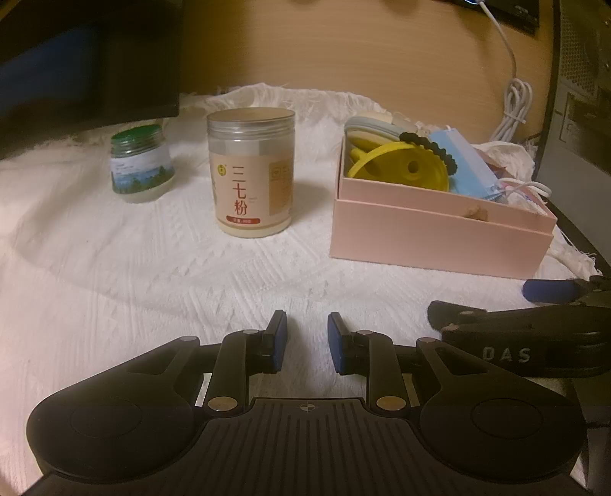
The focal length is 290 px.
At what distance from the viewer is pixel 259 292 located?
193 mm

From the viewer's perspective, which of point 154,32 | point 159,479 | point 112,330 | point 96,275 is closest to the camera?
point 159,479

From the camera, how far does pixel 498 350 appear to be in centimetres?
9.9

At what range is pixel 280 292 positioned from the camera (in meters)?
0.194

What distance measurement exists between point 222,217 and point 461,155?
0.239 m

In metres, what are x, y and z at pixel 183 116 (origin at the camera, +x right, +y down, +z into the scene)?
(-0.174, -0.199, 0.352)

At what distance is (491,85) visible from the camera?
12.50 inches

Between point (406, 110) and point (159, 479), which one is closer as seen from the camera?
point (159, 479)

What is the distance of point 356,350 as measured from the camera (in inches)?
4.09

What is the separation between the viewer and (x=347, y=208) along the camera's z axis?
20.1 cm

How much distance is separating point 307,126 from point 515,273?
321mm

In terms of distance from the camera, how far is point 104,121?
32.3 centimetres

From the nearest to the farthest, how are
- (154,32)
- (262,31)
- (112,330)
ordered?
(112,330)
(154,32)
(262,31)

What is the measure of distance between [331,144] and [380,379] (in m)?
0.361

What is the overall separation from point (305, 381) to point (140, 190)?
274mm

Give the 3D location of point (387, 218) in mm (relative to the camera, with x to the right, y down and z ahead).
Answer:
(60, -26, 198)

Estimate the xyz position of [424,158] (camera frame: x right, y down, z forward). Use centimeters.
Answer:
(9.9, -7.8, 20.8)

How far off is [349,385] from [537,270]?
0.199 metres

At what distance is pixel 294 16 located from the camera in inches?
12.51

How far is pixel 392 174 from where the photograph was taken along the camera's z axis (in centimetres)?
22.8

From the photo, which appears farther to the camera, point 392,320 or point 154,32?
point 154,32

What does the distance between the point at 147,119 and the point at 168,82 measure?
0.060 m

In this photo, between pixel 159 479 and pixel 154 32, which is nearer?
pixel 159 479
